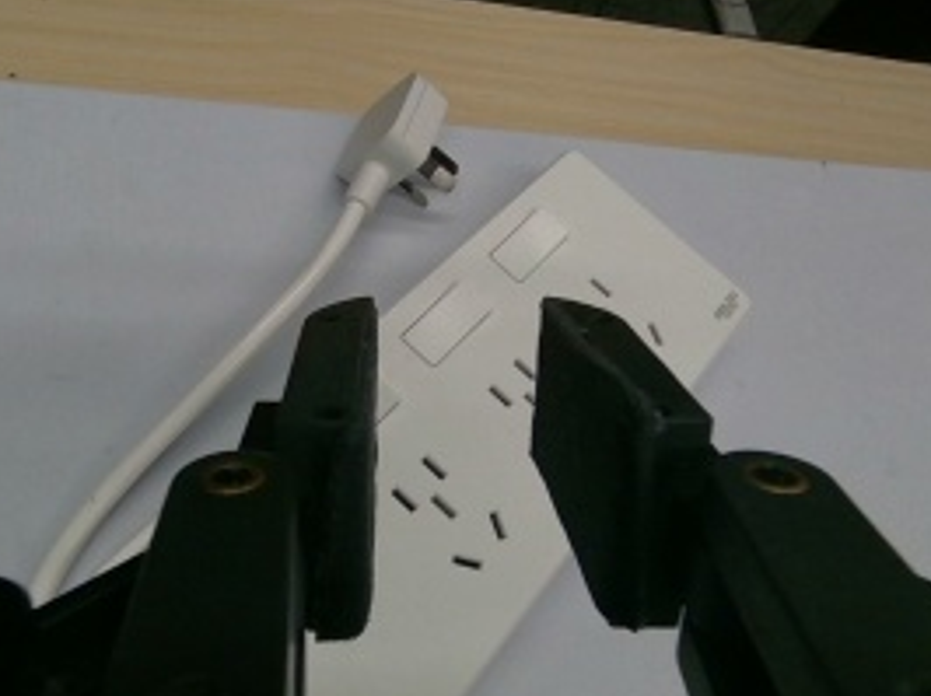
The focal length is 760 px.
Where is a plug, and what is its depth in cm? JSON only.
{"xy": [393, 155], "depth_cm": 24.8}
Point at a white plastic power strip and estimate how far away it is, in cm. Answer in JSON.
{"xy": [572, 243], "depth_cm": 25.5}
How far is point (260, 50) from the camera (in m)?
0.320
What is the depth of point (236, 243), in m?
0.254
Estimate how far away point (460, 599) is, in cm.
19.6
